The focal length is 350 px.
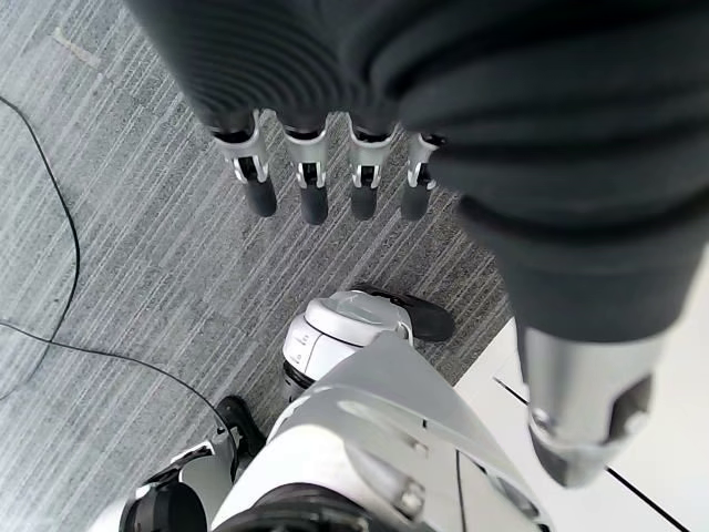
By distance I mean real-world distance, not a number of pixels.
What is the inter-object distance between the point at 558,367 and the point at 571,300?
2.3 centimetres

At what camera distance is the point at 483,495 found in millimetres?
131

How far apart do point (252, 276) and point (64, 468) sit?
564 millimetres

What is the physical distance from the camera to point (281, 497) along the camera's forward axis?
3.46 inches

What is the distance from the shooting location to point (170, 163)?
2.213 ft

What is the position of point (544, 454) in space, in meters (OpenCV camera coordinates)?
(0.062, 0.058, 0.118)

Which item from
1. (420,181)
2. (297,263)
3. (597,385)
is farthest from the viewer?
(297,263)

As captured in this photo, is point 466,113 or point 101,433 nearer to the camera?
point 466,113

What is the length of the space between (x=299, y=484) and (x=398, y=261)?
56.7 cm

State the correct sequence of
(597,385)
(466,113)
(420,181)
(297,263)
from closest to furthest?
(466,113), (597,385), (420,181), (297,263)

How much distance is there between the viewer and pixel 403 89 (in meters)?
0.063

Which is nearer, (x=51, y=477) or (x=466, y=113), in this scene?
(x=466, y=113)

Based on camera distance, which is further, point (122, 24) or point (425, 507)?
point (122, 24)

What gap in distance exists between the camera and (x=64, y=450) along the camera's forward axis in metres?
0.705

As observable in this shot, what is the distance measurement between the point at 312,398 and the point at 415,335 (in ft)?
1.640

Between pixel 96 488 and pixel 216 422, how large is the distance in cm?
29.7

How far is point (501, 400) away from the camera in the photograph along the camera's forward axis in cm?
44.5

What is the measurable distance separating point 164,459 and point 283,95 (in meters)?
0.813

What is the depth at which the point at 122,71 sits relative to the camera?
2.206ft

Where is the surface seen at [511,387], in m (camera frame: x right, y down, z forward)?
(0.192, 0.131, 0.447)

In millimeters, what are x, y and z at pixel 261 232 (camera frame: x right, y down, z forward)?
(-193, -104, 664)

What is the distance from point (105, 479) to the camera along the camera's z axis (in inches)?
27.56

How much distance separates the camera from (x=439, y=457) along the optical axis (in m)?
0.122
